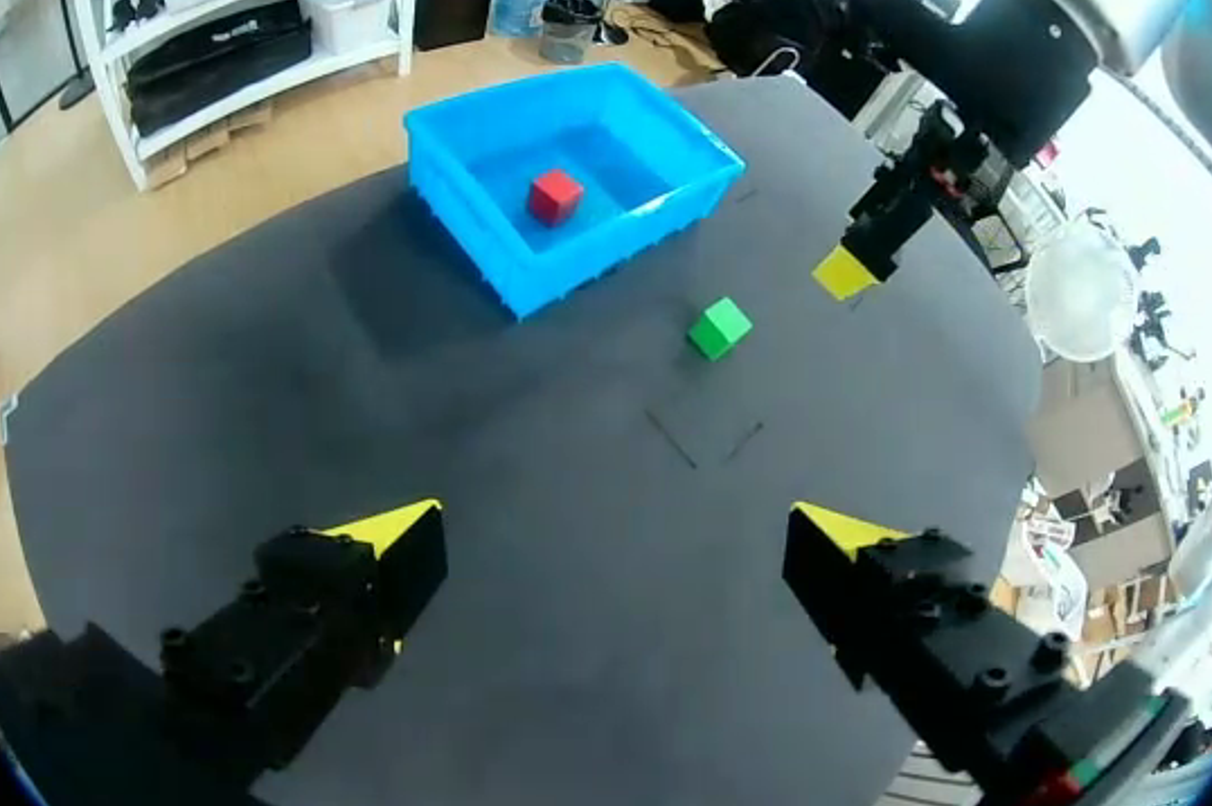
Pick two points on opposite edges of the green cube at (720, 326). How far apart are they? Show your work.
True size ~ 4.3 cm
Edges: (697, 350), (738, 308)
Apparent size = sqrt((738 - 697)**2 + (350 - 308)**2) = 59 px
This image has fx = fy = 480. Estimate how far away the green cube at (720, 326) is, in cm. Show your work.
Distance = focal length * true size / apparent size = 480 * 4.3 / 59 = 35.0 cm
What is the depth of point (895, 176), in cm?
17.2
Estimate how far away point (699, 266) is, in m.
0.394
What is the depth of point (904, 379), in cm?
41.0
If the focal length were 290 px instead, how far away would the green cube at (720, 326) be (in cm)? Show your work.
Distance = focal length * true size / apparent size = 290 * 4.3 / 59 = 21.1 cm
